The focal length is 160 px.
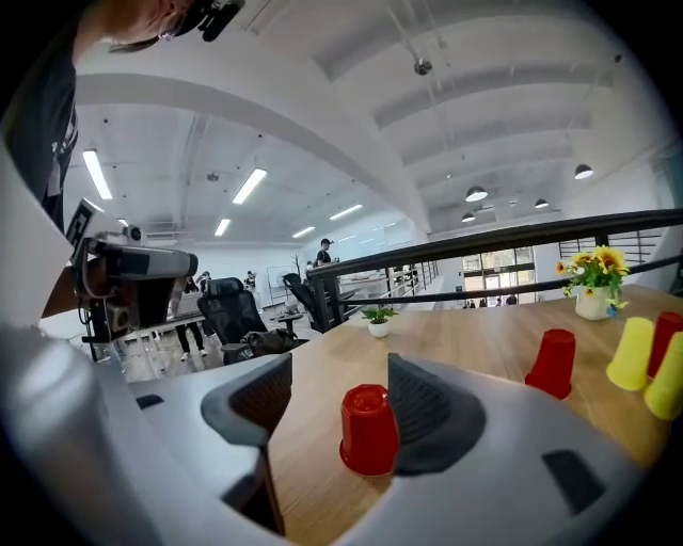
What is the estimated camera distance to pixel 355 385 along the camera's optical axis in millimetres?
249

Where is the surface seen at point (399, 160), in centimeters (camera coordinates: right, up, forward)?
(147.3, 292.7, 335.5)

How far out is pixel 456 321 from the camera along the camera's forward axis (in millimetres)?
409

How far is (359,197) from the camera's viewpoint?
16.359 feet

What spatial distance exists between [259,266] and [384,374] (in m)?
6.34

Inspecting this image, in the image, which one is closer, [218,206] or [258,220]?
[218,206]

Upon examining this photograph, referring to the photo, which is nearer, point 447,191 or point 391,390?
point 391,390

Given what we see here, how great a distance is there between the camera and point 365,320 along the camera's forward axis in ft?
2.02

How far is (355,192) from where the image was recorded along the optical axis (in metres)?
4.69

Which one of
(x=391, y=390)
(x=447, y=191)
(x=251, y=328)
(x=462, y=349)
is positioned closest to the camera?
(x=391, y=390)

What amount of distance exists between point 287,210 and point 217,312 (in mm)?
4853

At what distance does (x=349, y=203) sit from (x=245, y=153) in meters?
3.56

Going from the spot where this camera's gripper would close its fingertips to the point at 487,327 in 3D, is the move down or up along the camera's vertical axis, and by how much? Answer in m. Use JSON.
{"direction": "down", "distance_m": 0.074}

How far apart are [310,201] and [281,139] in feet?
13.06

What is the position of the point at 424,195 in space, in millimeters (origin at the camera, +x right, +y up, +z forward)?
(2927, 2882, 4905)

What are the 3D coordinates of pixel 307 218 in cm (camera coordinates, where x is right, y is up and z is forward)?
(-124.9, 230.7, 591.3)

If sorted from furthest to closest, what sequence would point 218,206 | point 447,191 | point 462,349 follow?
point 447,191 > point 218,206 > point 462,349

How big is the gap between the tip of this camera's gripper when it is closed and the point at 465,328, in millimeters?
422

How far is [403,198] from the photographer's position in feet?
10.27

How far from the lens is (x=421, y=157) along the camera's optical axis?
10.515 feet

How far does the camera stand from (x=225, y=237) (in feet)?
16.43

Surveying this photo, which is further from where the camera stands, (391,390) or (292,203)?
(292,203)

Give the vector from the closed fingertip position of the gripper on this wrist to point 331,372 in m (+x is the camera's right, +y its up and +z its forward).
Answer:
(-0.011, -0.142, 0.196)

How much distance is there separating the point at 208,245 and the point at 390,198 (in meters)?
5.73

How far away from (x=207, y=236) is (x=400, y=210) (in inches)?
237.73

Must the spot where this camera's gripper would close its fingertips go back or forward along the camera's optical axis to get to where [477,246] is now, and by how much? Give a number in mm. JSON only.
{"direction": "forward", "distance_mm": 400}

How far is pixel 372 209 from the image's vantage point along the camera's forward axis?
208.45 inches
